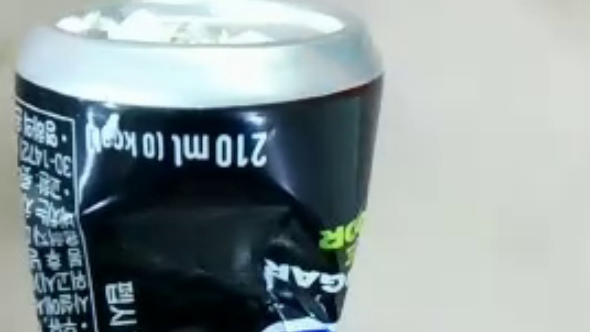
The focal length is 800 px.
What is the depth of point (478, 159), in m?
0.244
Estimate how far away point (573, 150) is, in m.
0.247
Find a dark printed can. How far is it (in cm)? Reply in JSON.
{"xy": [199, 130], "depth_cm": 9.7}
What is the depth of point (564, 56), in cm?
23.3
